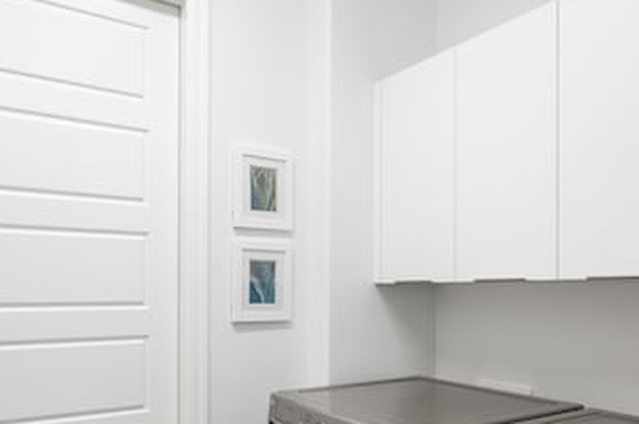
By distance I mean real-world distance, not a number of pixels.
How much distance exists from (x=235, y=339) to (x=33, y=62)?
3.57ft

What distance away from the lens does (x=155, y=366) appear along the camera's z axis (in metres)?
1.91

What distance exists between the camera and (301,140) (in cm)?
228

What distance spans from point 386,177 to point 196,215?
0.74 m

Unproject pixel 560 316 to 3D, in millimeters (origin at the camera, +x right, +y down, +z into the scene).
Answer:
(815, 360, 1978)

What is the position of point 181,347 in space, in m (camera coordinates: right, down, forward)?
(-0.48, 0.47, 1.95)

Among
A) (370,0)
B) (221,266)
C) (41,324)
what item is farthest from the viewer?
(370,0)

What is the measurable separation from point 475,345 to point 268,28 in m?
1.43

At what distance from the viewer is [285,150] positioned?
7.32 ft

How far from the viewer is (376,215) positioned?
228cm

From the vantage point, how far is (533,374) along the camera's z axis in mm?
2028

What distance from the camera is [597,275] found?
1.52 m

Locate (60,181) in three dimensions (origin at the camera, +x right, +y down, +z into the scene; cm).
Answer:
(-80, -9, 180)

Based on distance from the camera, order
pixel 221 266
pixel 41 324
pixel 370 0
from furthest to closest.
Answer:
pixel 370 0
pixel 221 266
pixel 41 324

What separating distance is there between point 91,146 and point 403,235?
110cm

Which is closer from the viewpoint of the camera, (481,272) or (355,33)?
(481,272)

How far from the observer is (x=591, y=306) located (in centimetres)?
189

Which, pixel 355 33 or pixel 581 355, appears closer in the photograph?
pixel 581 355

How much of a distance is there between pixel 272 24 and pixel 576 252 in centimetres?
136

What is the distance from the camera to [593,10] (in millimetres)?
1594

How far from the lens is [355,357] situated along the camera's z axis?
2160 millimetres

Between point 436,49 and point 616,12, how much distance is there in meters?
1.09

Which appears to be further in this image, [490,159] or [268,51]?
[268,51]
